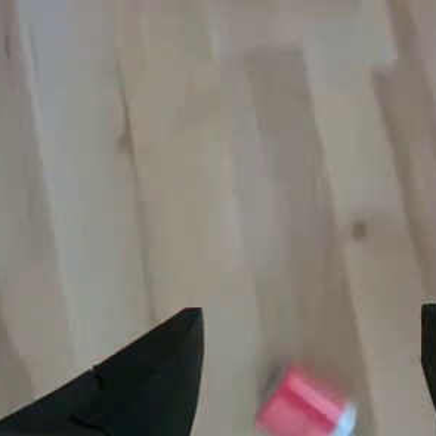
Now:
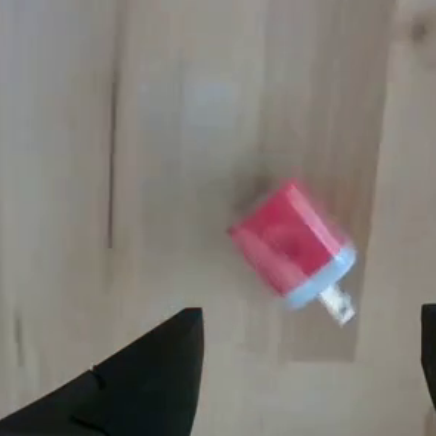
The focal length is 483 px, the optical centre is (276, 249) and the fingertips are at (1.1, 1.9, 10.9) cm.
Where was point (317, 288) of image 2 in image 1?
out of view
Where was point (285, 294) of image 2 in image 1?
out of view
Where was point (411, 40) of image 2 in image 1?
[355, 238]
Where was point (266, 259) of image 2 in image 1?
out of view
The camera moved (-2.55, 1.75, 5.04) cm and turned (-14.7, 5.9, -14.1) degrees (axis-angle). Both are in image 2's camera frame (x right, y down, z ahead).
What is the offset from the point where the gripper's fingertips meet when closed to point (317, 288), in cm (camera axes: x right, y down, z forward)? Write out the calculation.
In image 1: out of view, so can't triangulate
Depth by eye ~ 15.3 cm
Right of the camera = (x - centre x) * depth / focal length = (317 - 276) * 15.3 / 483 = 1.3 cm
Down from the camera = (y - centre y) * depth / focal length = (288 - 249) * 15.3 / 483 = 1.2 cm
From the fingertips = (right, down, depth) - fingertips = (1.3, 1.2, 15.3) - (1.1, 1.9, 10.9) = (0.2, -0.7, 4.4) cm
Between the fingers? no
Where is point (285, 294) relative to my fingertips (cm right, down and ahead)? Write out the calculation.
In image 1: out of view, so can't triangulate
Depth by eye ~ 15.5 cm
Right of the camera = (x - centre x) * depth / focal length = (285 - 276) * 15.5 / 483 = 0.3 cm
Down from the camera = (y - centre y) * depth / focal length = (294 - 249) * 15.5 / 483 = 1.4 cm
From the fingertips = (right, down, depth) - fingertips = (0.3, 1.4, 15.5) - (1.1, 1.9, 10.9) = (-0.8, -0.5, 4.6) cm
Between the fingers? no
